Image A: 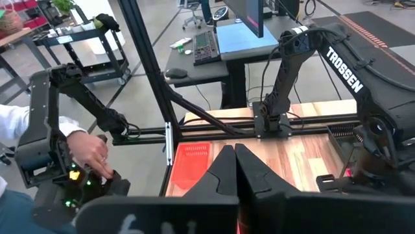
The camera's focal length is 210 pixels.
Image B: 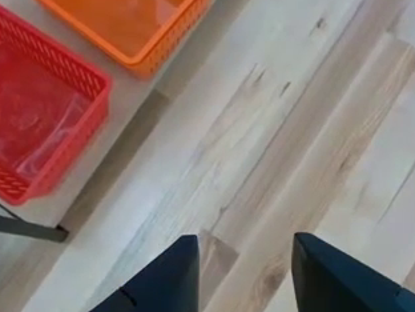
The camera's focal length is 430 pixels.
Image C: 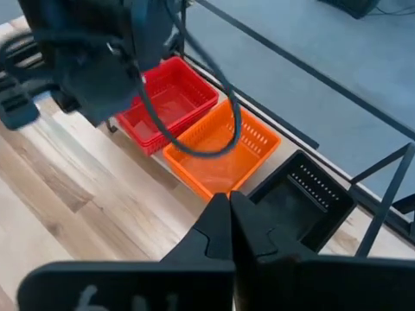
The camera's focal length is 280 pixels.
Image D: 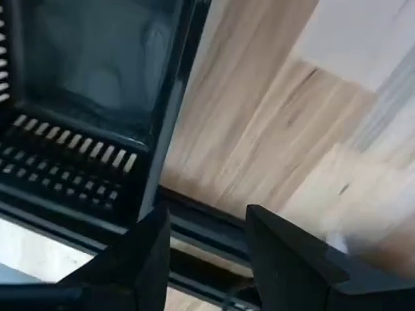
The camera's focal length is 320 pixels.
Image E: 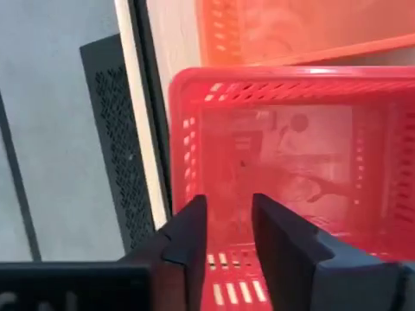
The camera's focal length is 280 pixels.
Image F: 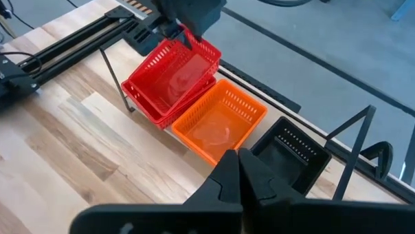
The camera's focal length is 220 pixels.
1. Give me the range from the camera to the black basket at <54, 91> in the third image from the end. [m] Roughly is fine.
Around 0.2 metres
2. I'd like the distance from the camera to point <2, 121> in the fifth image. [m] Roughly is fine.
Around 1.6 metres
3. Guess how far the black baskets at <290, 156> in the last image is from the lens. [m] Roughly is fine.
Around 0.4 metres
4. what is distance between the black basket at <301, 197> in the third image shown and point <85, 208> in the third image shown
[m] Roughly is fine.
Around 0.4 metres
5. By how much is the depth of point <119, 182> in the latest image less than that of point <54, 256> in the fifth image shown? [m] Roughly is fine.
1.2 metres
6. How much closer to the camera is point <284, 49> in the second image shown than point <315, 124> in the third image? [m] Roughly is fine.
1.4 metres
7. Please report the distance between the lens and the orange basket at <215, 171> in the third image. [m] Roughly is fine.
Around 0.5 metres
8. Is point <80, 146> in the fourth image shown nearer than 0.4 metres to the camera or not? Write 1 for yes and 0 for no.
1
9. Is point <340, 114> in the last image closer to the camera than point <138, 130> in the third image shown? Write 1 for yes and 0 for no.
0
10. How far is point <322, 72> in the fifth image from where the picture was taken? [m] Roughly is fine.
Around 0.1 metres
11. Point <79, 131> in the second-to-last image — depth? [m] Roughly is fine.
Around 1.4 metres
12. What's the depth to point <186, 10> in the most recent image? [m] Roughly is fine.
Around 0.3 metres
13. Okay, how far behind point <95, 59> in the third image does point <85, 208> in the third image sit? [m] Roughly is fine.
Around 0.2 metres
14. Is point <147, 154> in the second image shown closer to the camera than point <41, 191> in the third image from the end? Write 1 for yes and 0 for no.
0
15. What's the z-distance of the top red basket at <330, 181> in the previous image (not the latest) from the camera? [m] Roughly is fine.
Around 0.2 metres
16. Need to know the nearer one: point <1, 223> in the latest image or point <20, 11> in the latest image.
Point <1, 223> in the latest image
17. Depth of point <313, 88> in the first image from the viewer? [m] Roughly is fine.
Around 2.3 metres
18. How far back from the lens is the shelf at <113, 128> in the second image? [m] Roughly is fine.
Around 0.4 metres
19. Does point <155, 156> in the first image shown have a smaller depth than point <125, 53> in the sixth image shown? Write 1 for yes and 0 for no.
0
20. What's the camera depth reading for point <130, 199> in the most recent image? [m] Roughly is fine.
Around 0.4 metres
